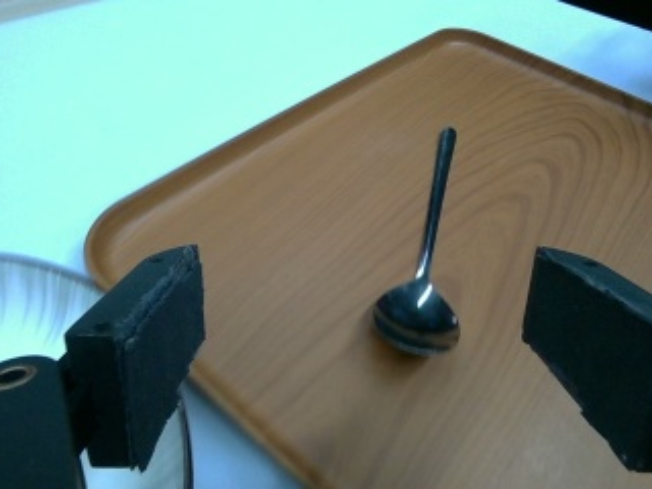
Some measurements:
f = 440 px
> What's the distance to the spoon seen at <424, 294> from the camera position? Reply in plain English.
From the lens, the spoon seen at <424, 294> is about 0.183 meters away.
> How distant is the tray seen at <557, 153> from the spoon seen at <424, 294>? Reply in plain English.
Between the spoon seen at <424, 294> and the tray seen at <557, 153>, the distance is 0.187 meters.
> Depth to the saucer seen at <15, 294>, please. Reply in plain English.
Relative to the camera, the saucer seen at <15, 294> sits at a depth of 0.166 meters.
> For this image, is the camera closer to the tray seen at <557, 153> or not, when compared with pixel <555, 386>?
nope
